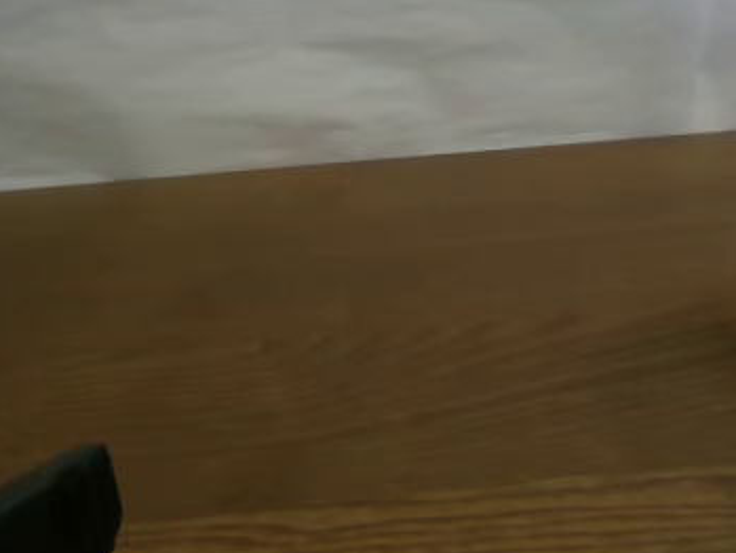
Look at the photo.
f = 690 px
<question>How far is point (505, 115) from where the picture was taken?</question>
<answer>61.1 centimeters</answer>
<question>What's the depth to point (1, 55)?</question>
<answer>57.0 centimeters</answer>
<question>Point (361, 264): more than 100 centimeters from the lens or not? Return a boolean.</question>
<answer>false</answer>
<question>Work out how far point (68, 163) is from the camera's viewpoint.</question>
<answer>62.3 centimeters</answer>
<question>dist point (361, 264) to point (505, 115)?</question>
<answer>23.0 centimeters</answer>
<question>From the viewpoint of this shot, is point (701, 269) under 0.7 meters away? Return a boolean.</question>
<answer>true</answer>
